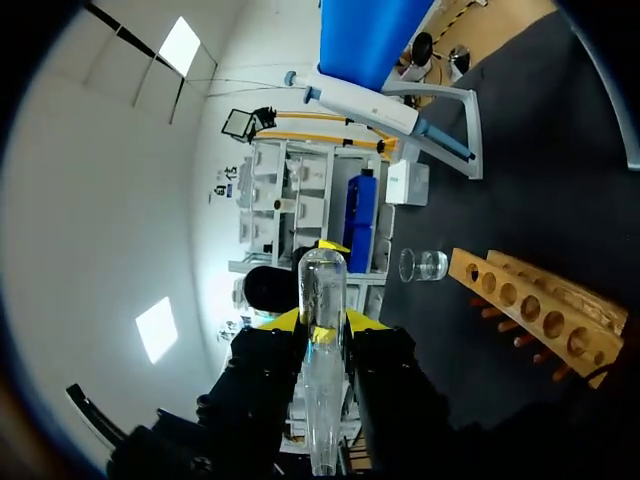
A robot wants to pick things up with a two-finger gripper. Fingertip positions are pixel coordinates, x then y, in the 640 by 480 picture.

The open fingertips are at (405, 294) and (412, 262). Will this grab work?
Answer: No

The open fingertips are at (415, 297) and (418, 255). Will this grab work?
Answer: No

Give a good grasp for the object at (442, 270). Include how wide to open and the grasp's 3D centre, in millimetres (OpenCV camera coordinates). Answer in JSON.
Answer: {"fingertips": [[418, 287], [420, 244]], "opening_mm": 83, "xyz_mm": [184, 61, 374]}

